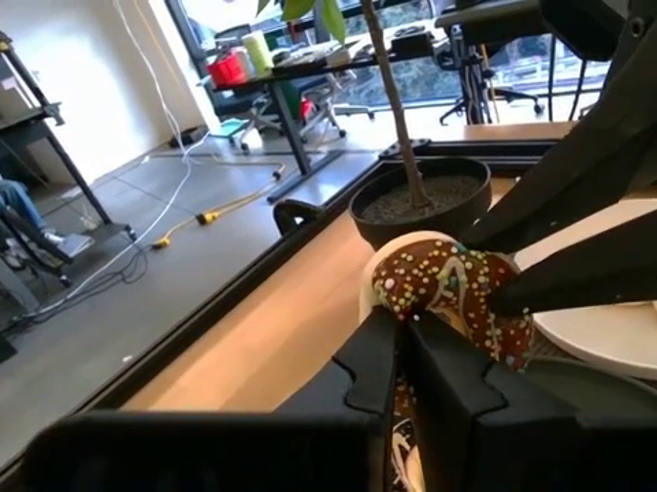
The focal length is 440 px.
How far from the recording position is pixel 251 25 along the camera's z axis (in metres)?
4.298

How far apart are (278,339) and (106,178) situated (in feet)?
17.702

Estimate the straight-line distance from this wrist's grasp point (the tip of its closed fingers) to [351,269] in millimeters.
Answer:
377

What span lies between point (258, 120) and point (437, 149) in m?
4.235

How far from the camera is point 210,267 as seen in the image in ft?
8.474

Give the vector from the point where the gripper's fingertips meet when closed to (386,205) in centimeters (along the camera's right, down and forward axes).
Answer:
(3.5, -5.6, 28.7)

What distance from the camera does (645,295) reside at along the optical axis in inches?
3.64

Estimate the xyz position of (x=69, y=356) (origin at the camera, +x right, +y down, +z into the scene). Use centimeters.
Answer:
(-126.6, 54.1, 224.3)

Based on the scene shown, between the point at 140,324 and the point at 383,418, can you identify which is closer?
the point at 383,418

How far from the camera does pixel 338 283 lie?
1.553ft

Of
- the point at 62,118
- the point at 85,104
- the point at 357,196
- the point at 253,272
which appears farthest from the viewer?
the point at 85,104

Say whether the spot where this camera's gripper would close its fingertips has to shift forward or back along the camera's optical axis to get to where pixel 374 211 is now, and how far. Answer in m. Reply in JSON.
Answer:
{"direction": "forward", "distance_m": 0.283}

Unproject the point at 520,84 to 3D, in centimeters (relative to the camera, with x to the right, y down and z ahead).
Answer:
(125.4, -105.6, 279.8)

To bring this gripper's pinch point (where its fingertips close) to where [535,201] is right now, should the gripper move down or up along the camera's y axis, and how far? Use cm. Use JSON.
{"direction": "up", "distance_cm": 3.0}

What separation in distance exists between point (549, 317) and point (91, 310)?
2.743 metres

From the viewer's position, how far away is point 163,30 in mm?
4760

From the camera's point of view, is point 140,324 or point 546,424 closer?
point 546,424

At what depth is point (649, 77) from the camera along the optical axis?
94 millimetres

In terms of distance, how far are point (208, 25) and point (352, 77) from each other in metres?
1.954

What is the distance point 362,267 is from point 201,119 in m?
5.328

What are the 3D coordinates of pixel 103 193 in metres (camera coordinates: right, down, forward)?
(-2.289, -0.537, 4.680)

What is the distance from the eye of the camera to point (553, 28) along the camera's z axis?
15.6 cm

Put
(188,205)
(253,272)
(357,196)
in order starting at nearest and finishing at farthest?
(357,196), (253,272), (188,205)

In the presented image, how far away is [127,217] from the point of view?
3.791m

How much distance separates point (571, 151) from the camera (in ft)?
0.317

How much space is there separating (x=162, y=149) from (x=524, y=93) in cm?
409.8

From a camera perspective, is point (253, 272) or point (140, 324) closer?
point (253, 272)
